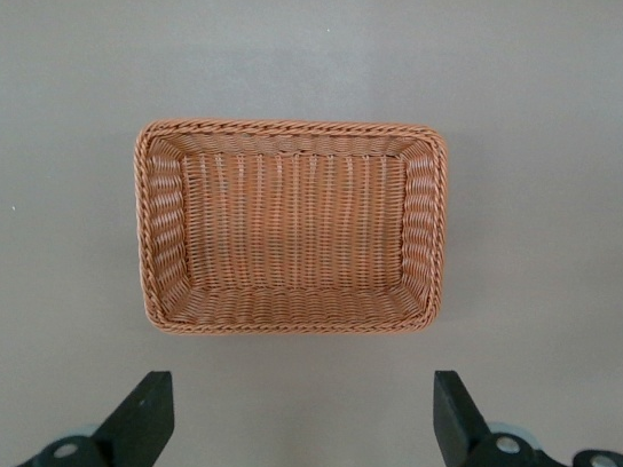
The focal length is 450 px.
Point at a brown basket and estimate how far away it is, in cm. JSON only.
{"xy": [281, 226], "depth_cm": 55.4}
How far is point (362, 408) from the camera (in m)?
0.606
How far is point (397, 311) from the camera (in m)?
0.544
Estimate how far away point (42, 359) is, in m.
0.564
